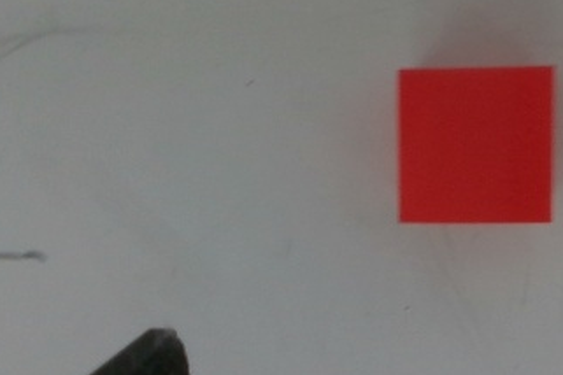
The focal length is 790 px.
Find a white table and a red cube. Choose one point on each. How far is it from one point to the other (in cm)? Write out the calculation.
White table: at (88, 127), depth ≈ 31.6 cm
Red cube: at (476, 146), depth ≈ 25.1 cm
Gap in the image plane ≈ 14.7 cm
Depth gap = 31.6 − 25.1 = 6.5 cm
Total distance = √(gap in the image plane² + depth gap²) = √(14.7² + 6.5²) = 16.1 cm
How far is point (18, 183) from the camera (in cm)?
32.1
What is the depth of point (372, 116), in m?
0.305
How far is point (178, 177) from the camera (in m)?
0.314
